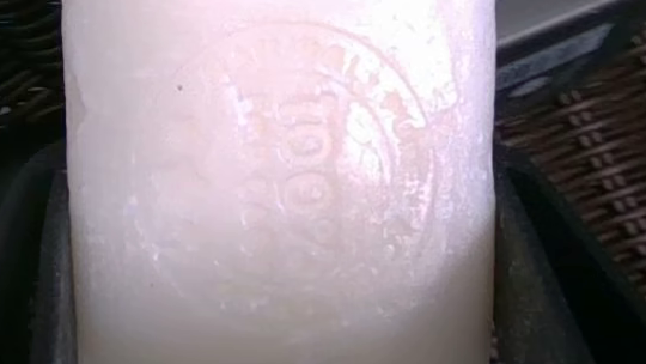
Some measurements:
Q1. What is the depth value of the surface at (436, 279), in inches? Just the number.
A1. 3.9

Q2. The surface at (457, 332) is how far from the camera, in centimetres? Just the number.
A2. 10.2

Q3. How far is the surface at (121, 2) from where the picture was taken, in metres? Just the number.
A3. 0.093

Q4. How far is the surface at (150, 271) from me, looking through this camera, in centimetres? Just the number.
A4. 9.6

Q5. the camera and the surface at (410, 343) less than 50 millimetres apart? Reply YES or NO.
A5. NO

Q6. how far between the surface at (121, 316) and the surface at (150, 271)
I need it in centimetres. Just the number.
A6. 0.7

